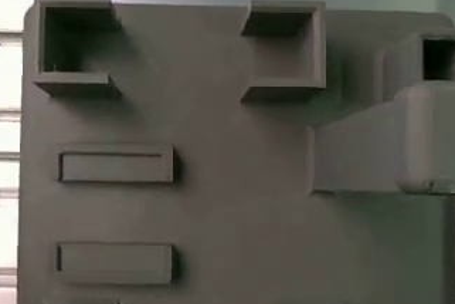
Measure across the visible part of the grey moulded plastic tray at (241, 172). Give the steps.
Actual span ≈ 21.3 cm
Edge pixels: (20, 210), (448, 226)
Apparent span = √((448 - 20)² + (226 - 210)²) = 428 px
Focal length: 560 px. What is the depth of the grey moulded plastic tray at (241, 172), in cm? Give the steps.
Depth = focal length × actual span / apparent span = 560 × 21.3 / 428 = 27.9 cm
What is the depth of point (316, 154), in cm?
26.7
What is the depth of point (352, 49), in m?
0.281
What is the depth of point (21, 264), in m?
0.273
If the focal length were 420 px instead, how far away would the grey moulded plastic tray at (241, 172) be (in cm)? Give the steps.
Depth = focal length × actual span / apparent span = 420 × 21.3 / 428 = 20.9 cm
